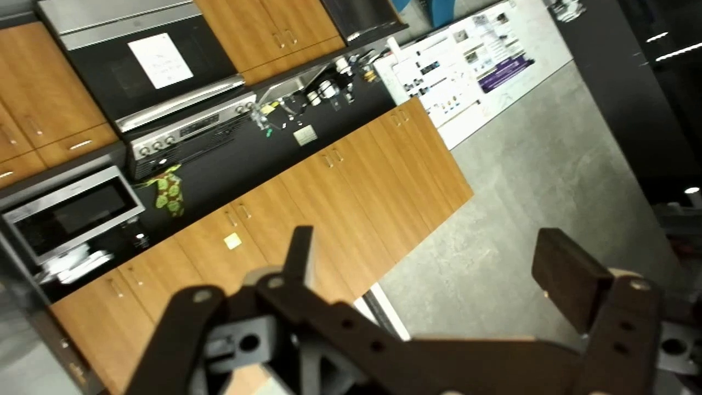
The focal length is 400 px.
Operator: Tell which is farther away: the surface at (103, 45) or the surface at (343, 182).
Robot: The surface at (343, 182)
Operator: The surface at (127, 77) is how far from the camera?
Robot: 2.3 metres
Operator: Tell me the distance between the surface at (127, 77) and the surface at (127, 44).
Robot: 0.2 metres
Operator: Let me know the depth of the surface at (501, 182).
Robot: 4.8 metres
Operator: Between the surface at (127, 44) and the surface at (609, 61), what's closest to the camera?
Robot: The surface at (127, 44)
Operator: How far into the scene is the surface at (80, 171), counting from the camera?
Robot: 2.2 metres
